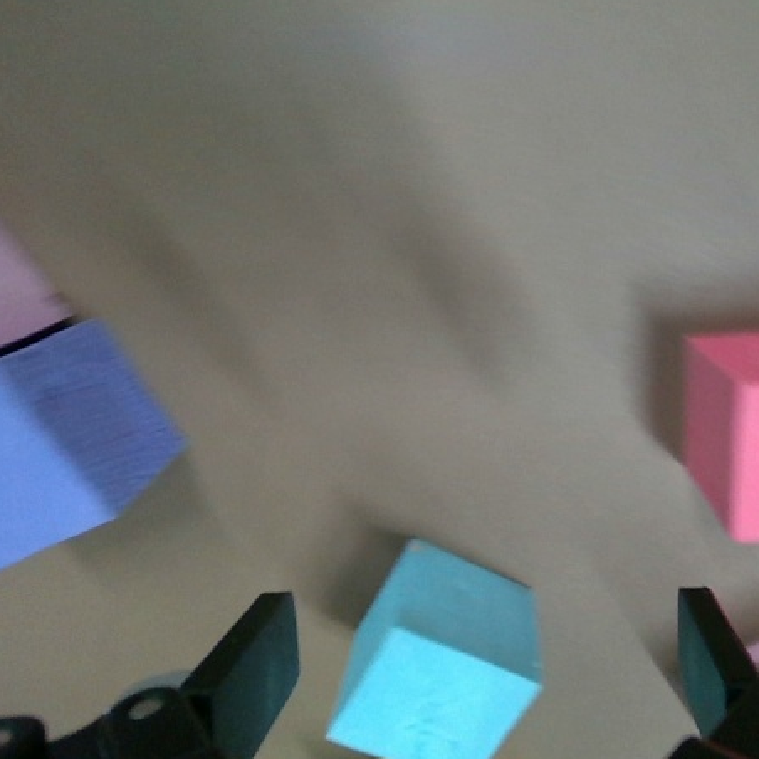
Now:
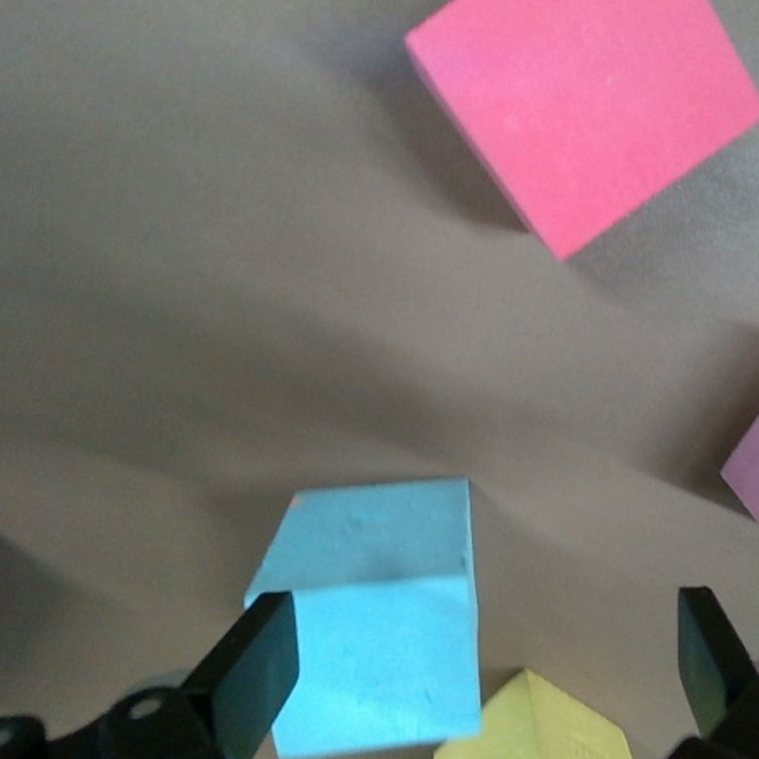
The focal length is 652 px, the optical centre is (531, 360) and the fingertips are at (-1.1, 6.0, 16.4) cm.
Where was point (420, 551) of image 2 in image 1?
[501, 642]
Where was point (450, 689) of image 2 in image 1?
[471, 749]
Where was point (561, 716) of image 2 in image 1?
out of view
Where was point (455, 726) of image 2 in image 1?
out of view
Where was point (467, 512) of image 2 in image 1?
[533, 623]
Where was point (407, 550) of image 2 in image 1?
[492, 635]
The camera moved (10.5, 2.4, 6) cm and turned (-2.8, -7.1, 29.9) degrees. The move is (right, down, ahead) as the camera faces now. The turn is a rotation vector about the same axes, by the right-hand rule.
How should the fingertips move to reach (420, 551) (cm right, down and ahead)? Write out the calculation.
In image 1: (501, 642)
Lens distortion: small
Without the rotation = (501, 642) rotated by (2.8, 7.1, -29.9) degrees = (714, 567)
Shift in x = 714 - 420 = 294 px
Pixels from centre = 714 - 531 = 183 px
Depth = (focal length * move right - pixels from centre * move ahead) / shift = (652 * 10.5 - 183 * 6) / 294 = (6846 - 1098) / 294 = 5748 / 294 = 19.6 cm
Right of the camera = (x - centre x) * depth / focal length = (420 - 531) * 19.6 / 652 = -3.3 cm
Down from the camera = (y - centre y) * depth / focal length = (551 - 360) * 19.6 / 652 = 5.7 cm
Offset = (right, down, depth) - fingertips = (-3.3, 5.7, 19.6) - (-1.1, 6.0, 16.4) = (-2.2, -0.3, 3.2) cm
Would the fingertips close on that exact spot? no
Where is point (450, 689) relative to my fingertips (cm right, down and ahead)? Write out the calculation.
In image 1: (471, 749)
Lens distortion: small
Without the rotation = (471, 749) rotated by (2.8, 7.1, -29.9) degrees = (740, 672)
Shift in x = 740 - 450 = 290 px
Pixels from centre = 740 - 531 = 209 px
Depth = (focal length * move right - pixels from centre * move ahead) / shift = (652 * 10.5 - 209 * 6) / 290 = (6846 - 1254) / 290 = 5592 / 290 = 19.3 cm
Right of the camera = (x - centre x) * depth / focal length = (450 - 531) * 19.3 / 652 = -2.4 cm
Down from the camera = (y - centre y) * depth / focal length = (689 - 360) * 19.3 / 652 = 9.7 cm
Offset = (right, down, depth) - fingertips = (-2.4, 9.7, 19.3) - (-1.1, 6.0, 16.4) = (-1.3, 3.7, 2.9) cm
Would the fingertips close on that exact spot? no
